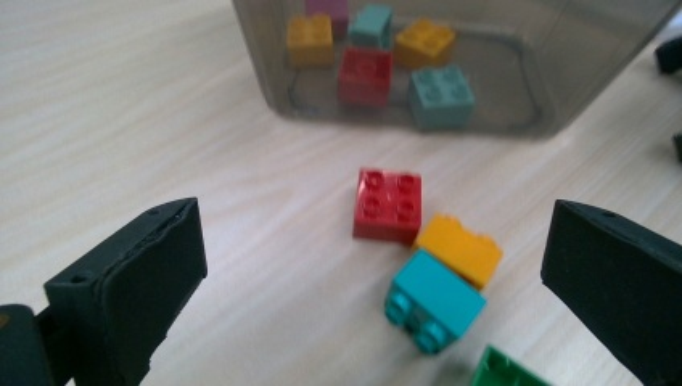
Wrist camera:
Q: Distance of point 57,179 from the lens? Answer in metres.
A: The depth is 0.202 metres.
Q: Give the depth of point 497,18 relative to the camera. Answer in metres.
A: About 0.151 metres.
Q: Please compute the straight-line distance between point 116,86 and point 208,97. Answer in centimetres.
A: Looks like 7.1 centimetres.
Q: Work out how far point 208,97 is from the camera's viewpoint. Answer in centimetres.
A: It's about 24.3 centimetres away.
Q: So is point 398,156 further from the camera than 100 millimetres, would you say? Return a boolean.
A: True
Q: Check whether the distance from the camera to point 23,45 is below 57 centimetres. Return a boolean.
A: True
